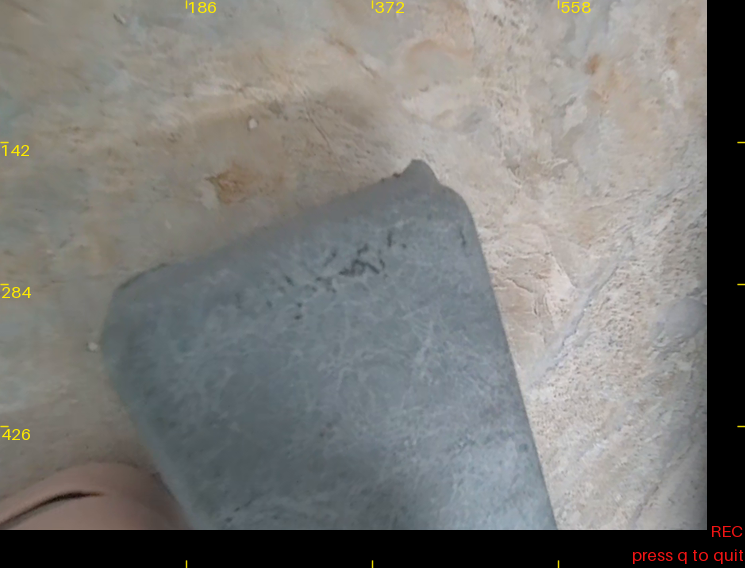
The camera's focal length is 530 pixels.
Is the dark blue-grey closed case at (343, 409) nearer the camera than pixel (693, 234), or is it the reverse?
The nearer one is the dark blue-grey closed case at (343, 409).
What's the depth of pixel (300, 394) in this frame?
I'd say 9.2 cm.
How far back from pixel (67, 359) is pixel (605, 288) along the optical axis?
Close to 2.2 cm.
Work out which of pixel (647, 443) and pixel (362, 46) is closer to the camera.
It looks like pixel (362, 46) is nearer.
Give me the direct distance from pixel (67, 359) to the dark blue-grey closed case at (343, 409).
roughly 5.7 cm
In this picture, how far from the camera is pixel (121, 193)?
11.4 cm from the camera.
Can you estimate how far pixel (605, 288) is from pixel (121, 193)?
I get 11.6 cm.
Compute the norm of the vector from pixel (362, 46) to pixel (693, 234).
About 10.6 cm apart.
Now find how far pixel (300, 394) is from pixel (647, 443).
Estimated: 12.2 cm.
